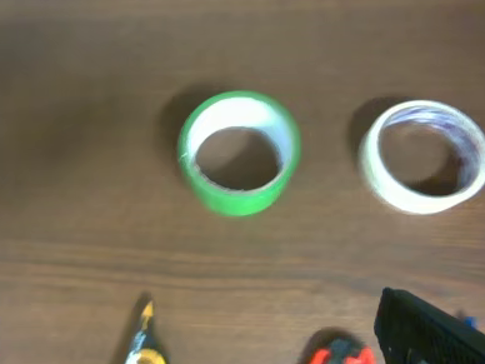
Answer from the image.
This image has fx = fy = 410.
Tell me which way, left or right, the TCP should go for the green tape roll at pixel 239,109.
right
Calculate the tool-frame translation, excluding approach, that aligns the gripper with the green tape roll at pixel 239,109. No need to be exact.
4 cm right / 3 cm down
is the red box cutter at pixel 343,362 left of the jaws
no
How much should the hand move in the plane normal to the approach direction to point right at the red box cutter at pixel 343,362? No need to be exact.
11 cm right / 18 cm down
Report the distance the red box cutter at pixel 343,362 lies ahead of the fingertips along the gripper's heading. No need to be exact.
about 13 cm
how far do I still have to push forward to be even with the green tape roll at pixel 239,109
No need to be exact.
about 25 cm
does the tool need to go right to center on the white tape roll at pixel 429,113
yes
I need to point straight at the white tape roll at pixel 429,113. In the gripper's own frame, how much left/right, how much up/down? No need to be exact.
20 cm right / 3 cm down
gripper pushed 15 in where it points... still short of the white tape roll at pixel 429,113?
no
